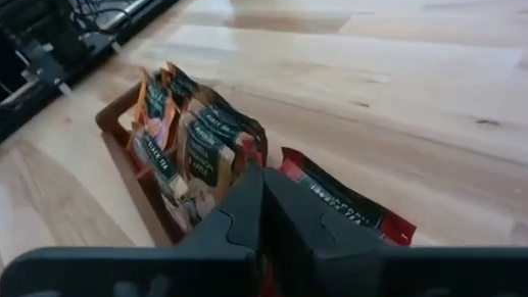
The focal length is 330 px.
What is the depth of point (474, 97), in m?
0.21
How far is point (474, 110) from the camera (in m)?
0.21
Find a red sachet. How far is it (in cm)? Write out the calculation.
Position in the image: (357, 207)
Edge pixels: (282, 158), (411, 241)
Size in the image = √((411 - 282)² + (241 - 158)²) = 153 px
Real size ≈ 6.1 cm
Distance from the camera = focal length × real size / size in the image = 330 × 6.1 / 153 = 13.2 cm
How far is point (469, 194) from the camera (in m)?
0.17
